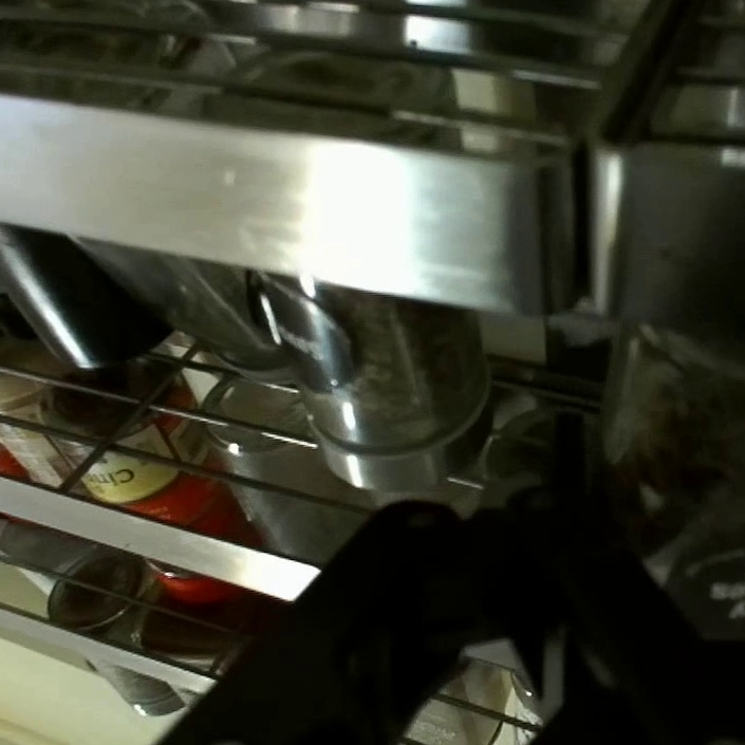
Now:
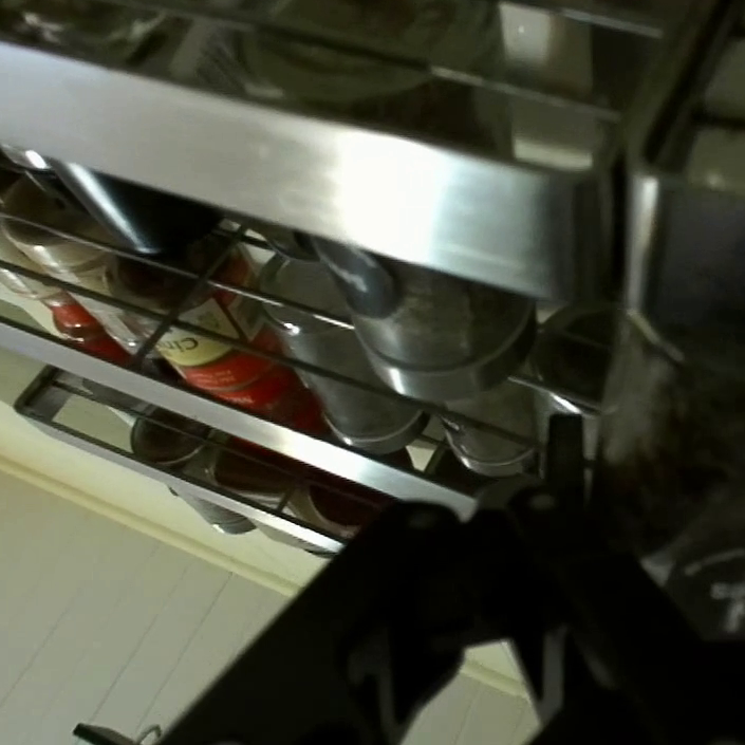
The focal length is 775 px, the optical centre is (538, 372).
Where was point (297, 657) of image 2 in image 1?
on the gripper
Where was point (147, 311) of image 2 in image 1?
[82, 437]
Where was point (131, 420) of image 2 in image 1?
[49, 585]
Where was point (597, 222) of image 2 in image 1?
[562, 216]
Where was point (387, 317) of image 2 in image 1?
[344, 391]
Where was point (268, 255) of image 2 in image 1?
[214, 381]
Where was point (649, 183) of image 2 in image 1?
[613, 158]
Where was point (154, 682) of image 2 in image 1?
out of view
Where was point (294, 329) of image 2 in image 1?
[239, 449]
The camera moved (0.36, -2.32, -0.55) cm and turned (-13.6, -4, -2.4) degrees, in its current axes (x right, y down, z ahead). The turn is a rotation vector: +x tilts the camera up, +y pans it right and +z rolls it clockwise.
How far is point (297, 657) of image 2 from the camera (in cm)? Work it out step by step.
In image 1: it moves with the camera, so can't triangulate
Depth ≈ 8.8 cm
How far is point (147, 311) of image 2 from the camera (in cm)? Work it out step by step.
In image 1: (82, 437)
Lens distortion: small
With the camera's turn undone = (82, 437) rotated by (13.6, 4, 2.4) degrees = (149, 235)
Parallax in y = 235 - 311 = -76 px
Pixels from centre = 235 - 372 = -137 px
Depth = (focal length * move down - pixels from centre * move ahead) / parallax = (775 * (-2.32) - (-137) * (-0.55)) / (-76) = (-1798 - 75.35) / (-76) = -1873.35 / (-76) = 24.6 cm
